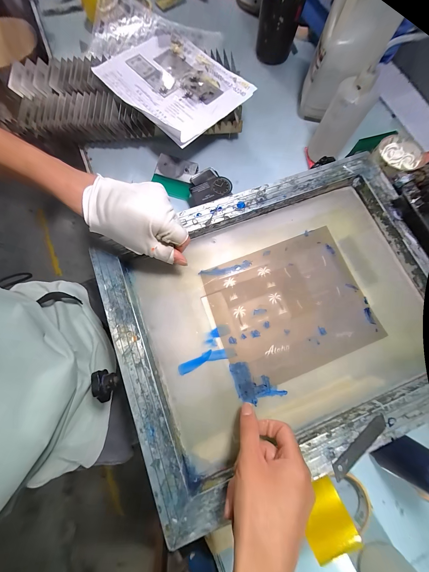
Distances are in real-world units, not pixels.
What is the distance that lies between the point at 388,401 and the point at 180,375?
280 mm

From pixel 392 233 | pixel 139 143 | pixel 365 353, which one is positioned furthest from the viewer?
pixel 139 143

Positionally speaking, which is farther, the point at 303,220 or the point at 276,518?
the point at 303,220

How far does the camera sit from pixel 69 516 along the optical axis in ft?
3.13

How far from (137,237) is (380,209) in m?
0.39

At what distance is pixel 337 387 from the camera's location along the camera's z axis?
0.30 meters

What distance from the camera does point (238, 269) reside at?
0.35 m

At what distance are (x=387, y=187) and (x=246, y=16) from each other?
856 mm

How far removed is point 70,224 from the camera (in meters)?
1.30

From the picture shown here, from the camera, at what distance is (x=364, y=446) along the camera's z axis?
0.867 ft

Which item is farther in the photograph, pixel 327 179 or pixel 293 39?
pixel 293 39

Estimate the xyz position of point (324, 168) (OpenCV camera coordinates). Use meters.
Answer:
(0.189, -0.201, 0.365)

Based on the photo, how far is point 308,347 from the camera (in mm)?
316

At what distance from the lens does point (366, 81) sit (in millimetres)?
354

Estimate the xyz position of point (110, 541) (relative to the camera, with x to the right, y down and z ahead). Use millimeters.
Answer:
(-449, 1104, 918)

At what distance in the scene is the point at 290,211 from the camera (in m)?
0.37

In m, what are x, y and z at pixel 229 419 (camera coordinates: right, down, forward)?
(0.021, 0.182, 0.291)

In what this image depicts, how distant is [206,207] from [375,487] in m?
0.55

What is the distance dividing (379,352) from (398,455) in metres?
0.15

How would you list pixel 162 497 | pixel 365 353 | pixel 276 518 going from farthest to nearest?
pixel 365 353, pixel 162 497, pixel 276 518

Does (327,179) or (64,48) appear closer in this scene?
(327,179)

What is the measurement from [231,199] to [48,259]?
1.44m

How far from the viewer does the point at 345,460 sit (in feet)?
0.85
